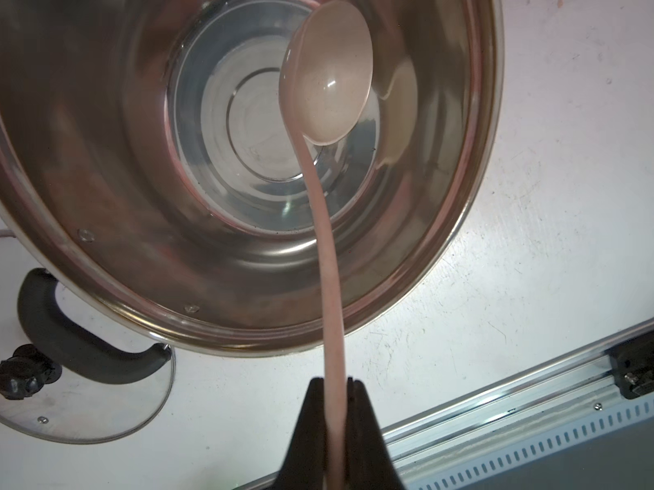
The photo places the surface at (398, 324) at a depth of 31 centimetres.
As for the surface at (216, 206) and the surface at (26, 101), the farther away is the surface at (216, 206).
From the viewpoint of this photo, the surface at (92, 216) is 18 centimetres away.
